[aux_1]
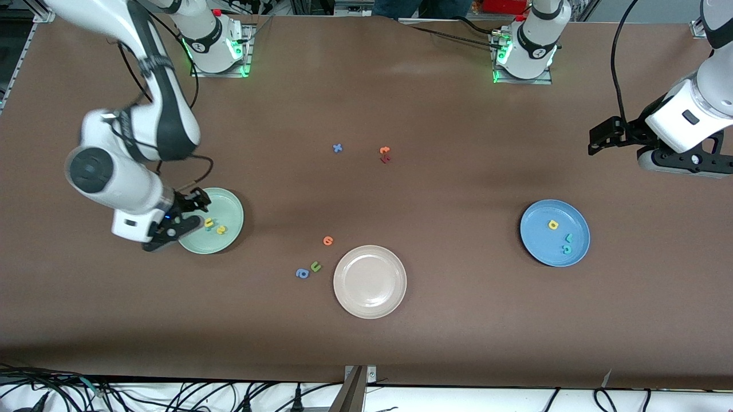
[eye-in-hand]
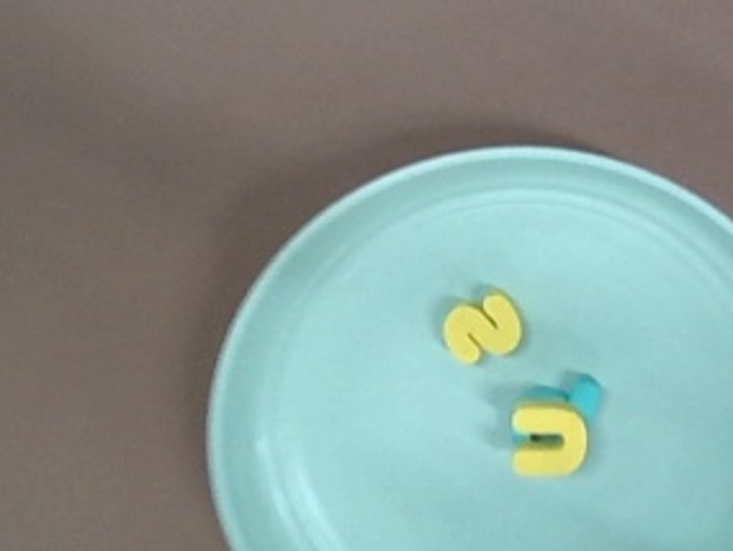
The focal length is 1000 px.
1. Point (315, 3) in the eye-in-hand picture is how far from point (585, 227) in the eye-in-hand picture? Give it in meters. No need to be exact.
0.11
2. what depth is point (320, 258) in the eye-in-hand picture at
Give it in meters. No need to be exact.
0.32
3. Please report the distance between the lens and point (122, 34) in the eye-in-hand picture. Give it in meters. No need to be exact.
0.33
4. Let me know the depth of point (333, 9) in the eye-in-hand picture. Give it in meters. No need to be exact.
0.32
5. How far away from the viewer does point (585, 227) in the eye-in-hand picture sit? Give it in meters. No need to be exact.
0.31
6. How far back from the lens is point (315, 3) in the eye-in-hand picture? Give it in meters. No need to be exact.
0.32
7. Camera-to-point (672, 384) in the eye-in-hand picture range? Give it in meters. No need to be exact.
0.32
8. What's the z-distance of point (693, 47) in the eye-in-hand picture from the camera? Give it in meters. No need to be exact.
0.30
